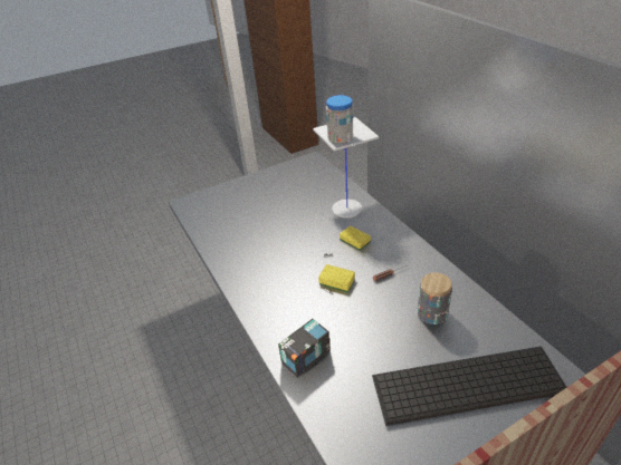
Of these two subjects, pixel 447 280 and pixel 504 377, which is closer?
pixel 504 377

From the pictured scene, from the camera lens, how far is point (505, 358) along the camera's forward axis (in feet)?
3.84

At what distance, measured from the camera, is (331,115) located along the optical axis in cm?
142.0

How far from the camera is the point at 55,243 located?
8.739 ft

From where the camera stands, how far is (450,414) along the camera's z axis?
1084 millimetres

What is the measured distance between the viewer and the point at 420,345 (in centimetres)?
124.0

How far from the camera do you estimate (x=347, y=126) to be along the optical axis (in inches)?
56.60

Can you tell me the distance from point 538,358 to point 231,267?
2.958 ft

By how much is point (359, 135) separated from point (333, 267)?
417 mm

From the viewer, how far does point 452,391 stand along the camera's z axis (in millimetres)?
1114

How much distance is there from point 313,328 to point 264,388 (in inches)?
30.39

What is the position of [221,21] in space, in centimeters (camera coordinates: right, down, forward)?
(-42.9, -102.1, 238.9)

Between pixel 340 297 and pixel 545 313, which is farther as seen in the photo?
pixel 545 313

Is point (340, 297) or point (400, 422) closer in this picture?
point (400, 422)

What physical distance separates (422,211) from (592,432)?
1090mm

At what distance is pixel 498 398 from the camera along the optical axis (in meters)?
1.09

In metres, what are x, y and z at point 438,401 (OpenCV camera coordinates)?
(0.292, 0.388, 1.097)
